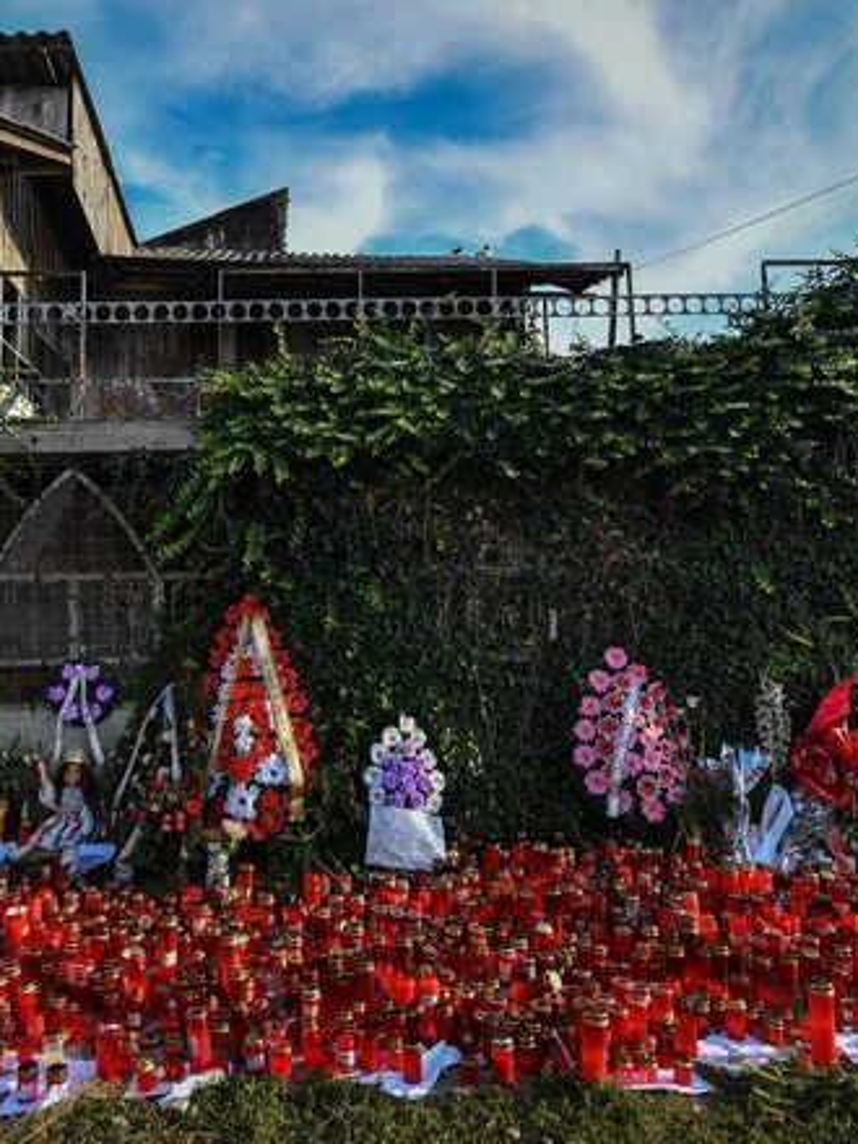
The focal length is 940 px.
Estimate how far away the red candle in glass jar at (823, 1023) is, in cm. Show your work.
Endpoints: (821, 980), (825, 1066)
True size ≈ 32.1 cm
Size in pixels = √((825 - 821)² + (1066 - 980)²) = 86 px
Depth = focal length · true size / size in pixels = 940 · 32.1 / 86 = 350.9 cm
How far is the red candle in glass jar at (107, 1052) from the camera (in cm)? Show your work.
Endpoints: (110, 1022), (108, 1081)
True size ≈ 22.5 cm
Size in pixels = √((110 - 108)² + (1081 - 1022)²) = 59 px
Depth = focal length · true size / size in pixels = 940 · 22.5 / 59 = 358.5 cm
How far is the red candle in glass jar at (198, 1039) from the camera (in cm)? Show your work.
Endpoints: (196, 1005), (200, 1072)
True size ≈ 25.5 cm
Size in pixels = √((200 - 196)² + (1072 - 1005)²) = 67 px
Depth = focal length · true size / size in pixels = 940 · 25.5 / 67 = 357.8 cm
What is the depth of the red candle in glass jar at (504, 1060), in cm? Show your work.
Endpoints: (502, 1035), (502, 1086)
True size ≈ 19.1 cm
Size in pixels = 1086 - 1035 = 51 px
Depth = focal length · true size / size in pixels = 940 · 19.1 / 51 = 352.0 cm
